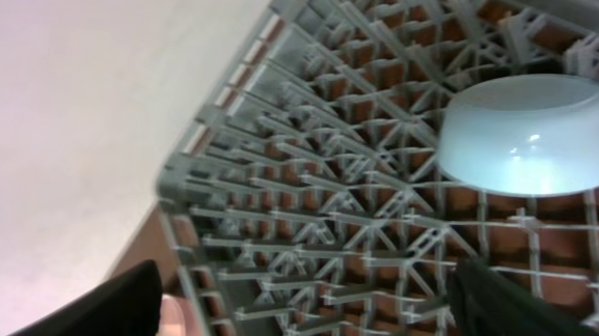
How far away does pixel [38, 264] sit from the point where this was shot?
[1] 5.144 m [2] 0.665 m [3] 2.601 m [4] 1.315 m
[2]

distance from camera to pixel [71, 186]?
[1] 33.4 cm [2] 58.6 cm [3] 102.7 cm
[2]

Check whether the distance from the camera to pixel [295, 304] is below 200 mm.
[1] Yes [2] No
[2]

